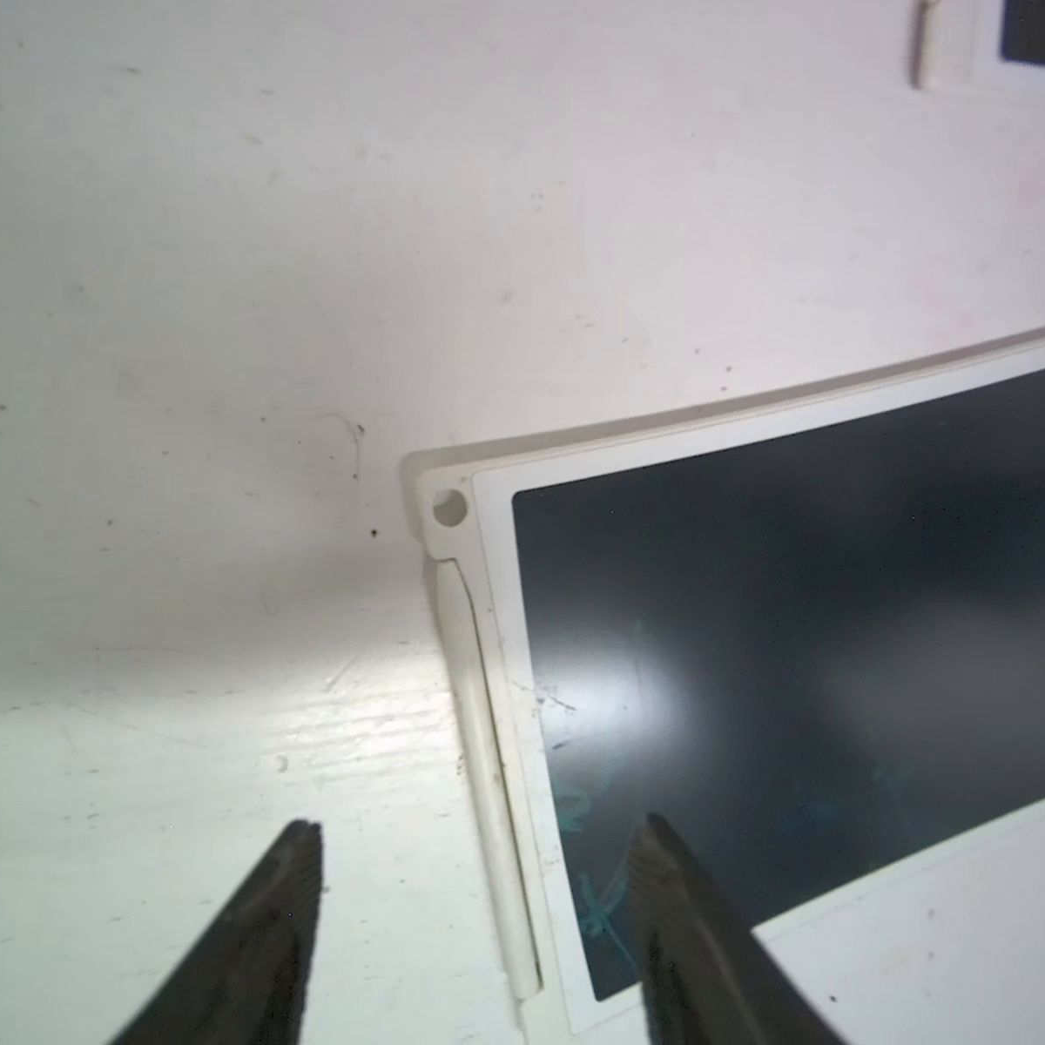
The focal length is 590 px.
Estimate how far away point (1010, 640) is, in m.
0.189
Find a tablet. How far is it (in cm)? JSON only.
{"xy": [812, 618], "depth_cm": 16.9}
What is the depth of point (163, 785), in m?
0.136
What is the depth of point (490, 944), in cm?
16.2
